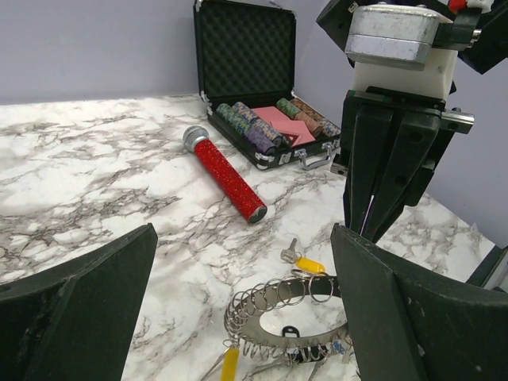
[request] With depth measured from the camera, does `depth(the red cylinder located at x=236, y=190) < depth(the yellow-headed key located at x=230, y=360)` hold?
[reply] no
[request] Towing the yellow-headed key located at x=230, y=360 and the red cylinder located at x=236, y=190 away from the lens together, is the yellow-headed key located at x=230, y=360 the trailing one?
[reply] yes
